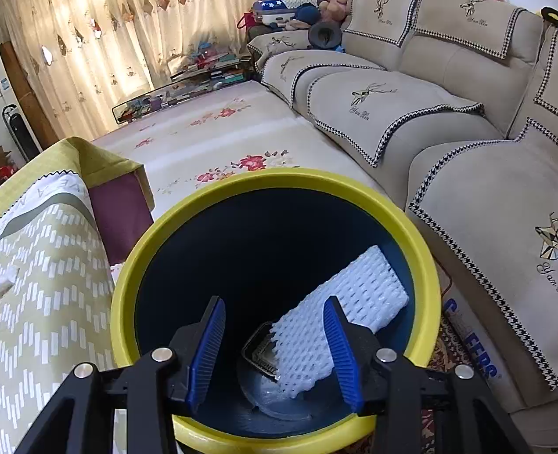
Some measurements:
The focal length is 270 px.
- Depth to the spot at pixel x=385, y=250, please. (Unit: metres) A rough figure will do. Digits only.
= 0.21
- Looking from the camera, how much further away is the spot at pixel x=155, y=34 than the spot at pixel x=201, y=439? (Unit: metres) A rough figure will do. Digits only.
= 1.81
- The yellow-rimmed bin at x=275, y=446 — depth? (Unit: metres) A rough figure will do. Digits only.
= 0.10
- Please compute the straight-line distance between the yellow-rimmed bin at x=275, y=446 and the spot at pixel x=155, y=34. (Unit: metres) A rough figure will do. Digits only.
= 2.93
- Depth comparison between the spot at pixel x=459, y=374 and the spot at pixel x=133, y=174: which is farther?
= spot at pixel x=133, y=174
